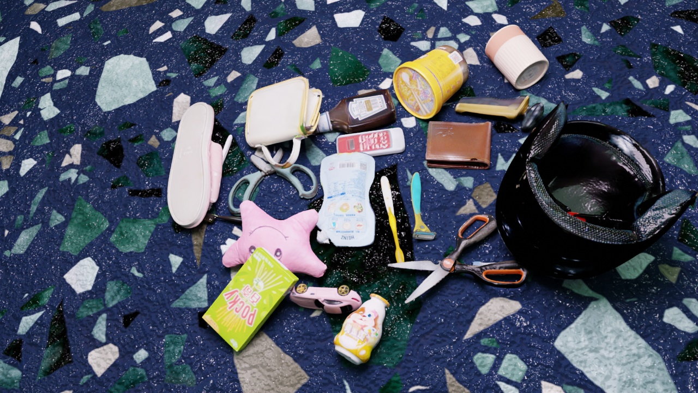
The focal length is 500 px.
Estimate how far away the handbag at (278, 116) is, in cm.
99.8
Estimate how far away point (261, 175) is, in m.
0.973
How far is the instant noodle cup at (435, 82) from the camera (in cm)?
100.3
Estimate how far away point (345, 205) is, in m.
0.915
